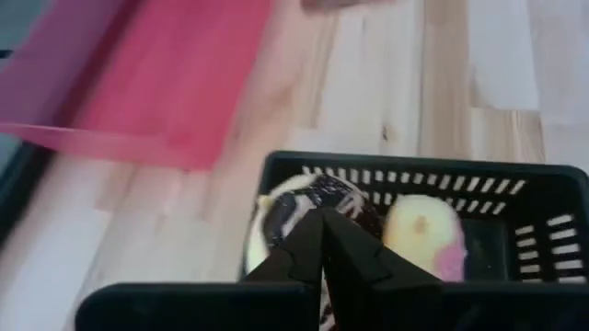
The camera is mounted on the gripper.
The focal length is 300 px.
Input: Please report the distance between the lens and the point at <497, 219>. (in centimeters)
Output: 17.8 cm or so.
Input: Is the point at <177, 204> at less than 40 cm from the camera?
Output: yes
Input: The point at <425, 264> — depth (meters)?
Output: Somewhere near 0.139 m.
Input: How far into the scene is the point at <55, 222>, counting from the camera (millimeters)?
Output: The depth is 252 mm.
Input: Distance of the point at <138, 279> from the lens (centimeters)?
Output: 21.5 cm.
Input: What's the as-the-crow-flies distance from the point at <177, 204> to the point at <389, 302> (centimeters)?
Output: Looks like 21.7 cm.
